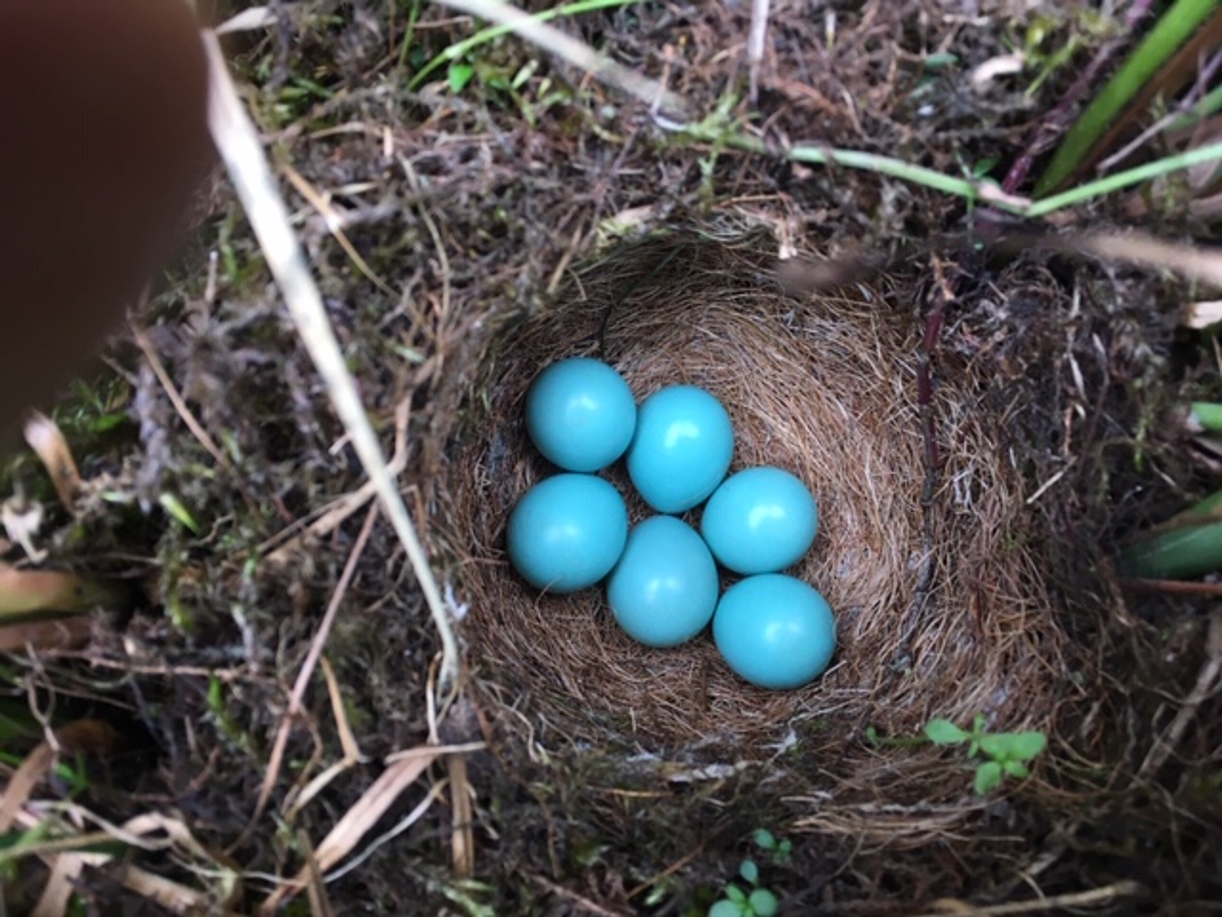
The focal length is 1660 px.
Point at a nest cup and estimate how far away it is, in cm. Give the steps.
Pixel: (865, 486)
Opposite edges: (487, 360), (1049, 681)
Apparent span = √((1049 − 487)² + (681 − 360)²) = 647 px
Actual span ≈ 9.0 cm
Distance = focal length × actual span / apparent span = 1660 × 9.0 / 647 = 23.1 cm
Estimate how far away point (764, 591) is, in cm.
22.7
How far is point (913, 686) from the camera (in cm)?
22.3
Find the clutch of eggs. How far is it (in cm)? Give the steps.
Pixel: (667, 545)
Opposite edges: (529, 400), (827, 663)
Apparent span = √((827 − 529)² + (663 − 400)²) = 397 px
Actual span ≈ 5.5 cm
Distance = focal length × actual span / apparent span = 1660 × 5.5 / 397 = 23.0 cm
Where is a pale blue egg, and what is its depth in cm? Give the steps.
Pixel: (663, 583)
Opposite edges: (657, 644), (671, 516)
Apparent span = √((671 − 657)² + (644 − 516)²) = 129 px
Actual span ≈ 1.8 cm
Distance = focal length × actual span / apparent span = 1660 × 1.8 / 129 = 23.2 cm
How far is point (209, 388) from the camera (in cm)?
19.0
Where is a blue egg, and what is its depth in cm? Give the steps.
Pixel: (680, 447)
Opposite edges: (665, 511), (694, 386)
Apparent span = √((694 − 665)² + (511 − 386)²) = 128 px
Actual span ≈ 1.8 cm
Distance = focal length × actual span / apparent span = 1660 × 1.8 / 128 = 23.3 cm
